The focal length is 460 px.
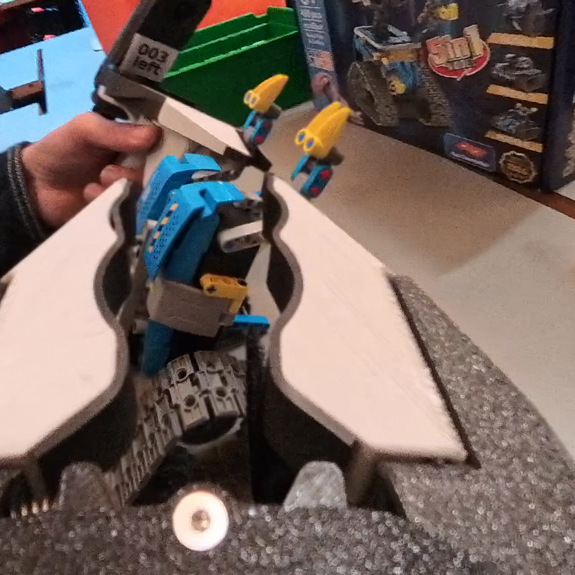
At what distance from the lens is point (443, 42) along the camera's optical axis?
0.40m

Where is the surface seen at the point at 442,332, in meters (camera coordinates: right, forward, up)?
(0.026, 0.089, -0.007)

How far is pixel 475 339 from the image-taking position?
32.1 centimetres

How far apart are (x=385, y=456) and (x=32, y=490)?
0.05 metres

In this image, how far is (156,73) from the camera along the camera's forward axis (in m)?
0.33

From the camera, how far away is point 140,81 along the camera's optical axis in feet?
1.03

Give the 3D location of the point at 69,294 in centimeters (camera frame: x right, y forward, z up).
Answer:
(-4.3, 8.3, -0.1)

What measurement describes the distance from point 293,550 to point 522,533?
0.03 metres

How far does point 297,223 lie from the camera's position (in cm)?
11.1

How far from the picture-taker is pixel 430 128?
473 mm

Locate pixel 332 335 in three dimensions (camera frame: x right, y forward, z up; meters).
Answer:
(0.007, 0.084, -0.007)

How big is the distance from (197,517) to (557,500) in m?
0.04

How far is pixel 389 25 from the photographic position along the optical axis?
43.1 cm

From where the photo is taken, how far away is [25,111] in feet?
2.79

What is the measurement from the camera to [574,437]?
0.27m
